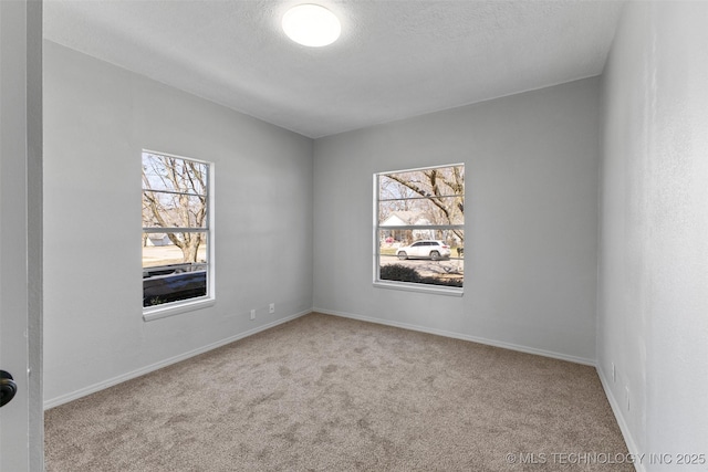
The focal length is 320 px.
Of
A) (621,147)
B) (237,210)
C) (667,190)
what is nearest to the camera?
(667,190)

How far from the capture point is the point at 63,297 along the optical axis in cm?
243

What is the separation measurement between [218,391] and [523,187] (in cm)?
345

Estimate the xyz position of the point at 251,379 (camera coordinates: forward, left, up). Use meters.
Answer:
(2.76, 0.88, -1.24)

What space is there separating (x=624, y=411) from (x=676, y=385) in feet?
3.27

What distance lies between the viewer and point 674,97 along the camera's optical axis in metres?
1.33

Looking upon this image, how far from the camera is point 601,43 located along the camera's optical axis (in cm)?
248

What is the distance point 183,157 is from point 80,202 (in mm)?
1001

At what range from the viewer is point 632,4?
191cm

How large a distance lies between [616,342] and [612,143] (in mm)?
1463

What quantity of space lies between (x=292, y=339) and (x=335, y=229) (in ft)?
5.62

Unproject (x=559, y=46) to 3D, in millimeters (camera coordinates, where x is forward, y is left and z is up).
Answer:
(2531, -1623, 1496)

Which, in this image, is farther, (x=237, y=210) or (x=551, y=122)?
(x=237, y=210)

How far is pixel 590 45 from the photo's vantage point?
2.51 meters

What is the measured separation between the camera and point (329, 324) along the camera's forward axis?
14.1 ft

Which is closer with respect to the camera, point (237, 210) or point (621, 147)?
point (621, 147)

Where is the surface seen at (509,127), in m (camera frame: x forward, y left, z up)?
(3.42, -1.66, 1.16)

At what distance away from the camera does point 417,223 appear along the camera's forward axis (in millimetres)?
4168

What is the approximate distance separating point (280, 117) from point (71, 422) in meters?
3.48

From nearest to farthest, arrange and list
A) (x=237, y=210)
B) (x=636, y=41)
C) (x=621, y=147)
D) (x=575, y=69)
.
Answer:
(x=636, y=41)
(x=621, y=147)
(x=575, y=69)
(x=237, y=210)

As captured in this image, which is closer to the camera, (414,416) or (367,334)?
(414,416)

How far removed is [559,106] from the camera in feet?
10.4

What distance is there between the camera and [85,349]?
2.55 metres
